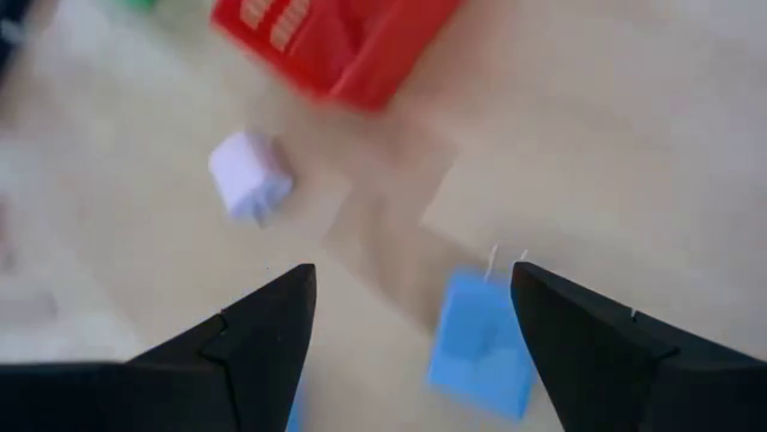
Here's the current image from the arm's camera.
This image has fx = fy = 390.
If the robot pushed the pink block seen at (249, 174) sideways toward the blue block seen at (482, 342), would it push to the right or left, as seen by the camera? right
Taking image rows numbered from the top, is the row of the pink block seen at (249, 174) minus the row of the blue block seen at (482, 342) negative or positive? negative
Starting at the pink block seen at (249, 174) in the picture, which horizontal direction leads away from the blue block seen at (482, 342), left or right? left
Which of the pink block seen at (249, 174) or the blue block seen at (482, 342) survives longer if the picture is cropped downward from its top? the blue block
